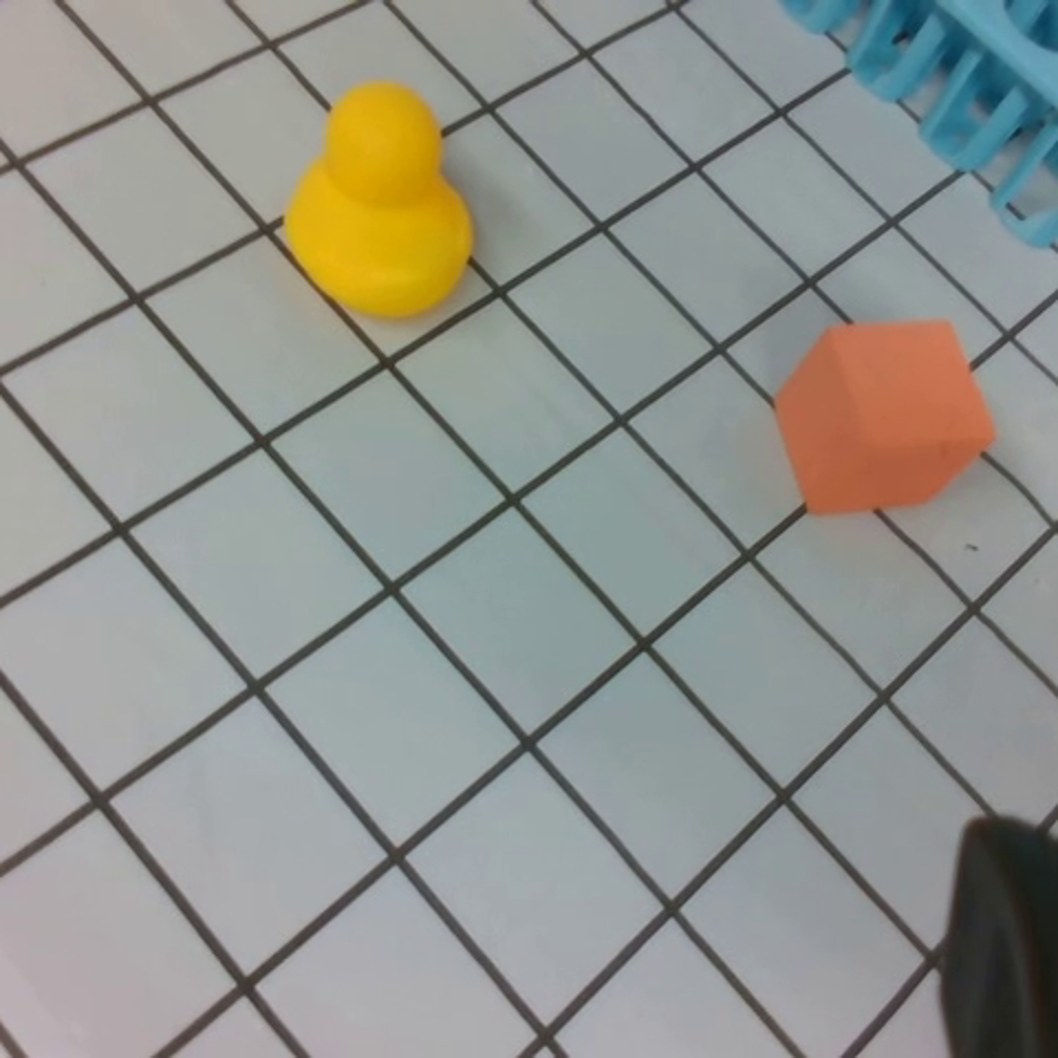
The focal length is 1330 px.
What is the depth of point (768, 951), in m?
0.304
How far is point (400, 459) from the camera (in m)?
0.340
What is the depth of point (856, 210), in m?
0.413
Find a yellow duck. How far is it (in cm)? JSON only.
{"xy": [380, 203], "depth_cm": 33.6}
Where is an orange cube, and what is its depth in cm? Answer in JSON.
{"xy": [884, 415], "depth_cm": 33.1}
